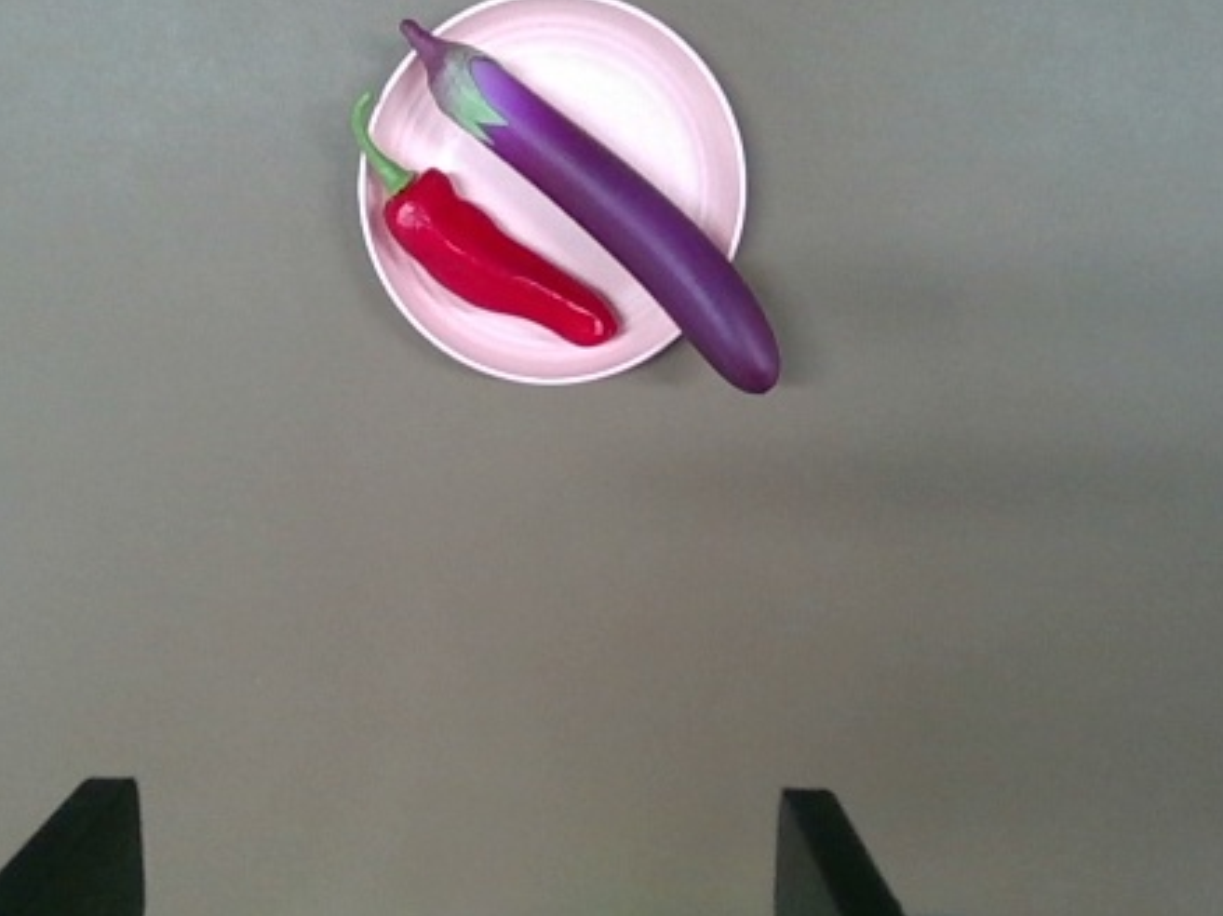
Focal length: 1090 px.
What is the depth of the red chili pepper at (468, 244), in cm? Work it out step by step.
Real span ≈ 14.7 cm
Endpoints: (366, 156), (583, 345)
Span in the image = √((583 − 366)² + (345 − 156)²) = 288 px
Depth = focal length × real span / span in the image = 1090 × 14.7 / 288 = 55.6 cm
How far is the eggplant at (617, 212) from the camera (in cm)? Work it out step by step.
Real span ≈ 24.6 cm
Endpoints: (416, 22), (777, 364)
Span in the image = √((777 − 416)² + (364 − 22)²) = 497 px
Depth = focal length × real span / span in the image = 1090 × 24.6 / 497 = 54.0 cm
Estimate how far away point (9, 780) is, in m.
0.689
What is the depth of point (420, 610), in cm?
64.9
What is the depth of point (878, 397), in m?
0.607
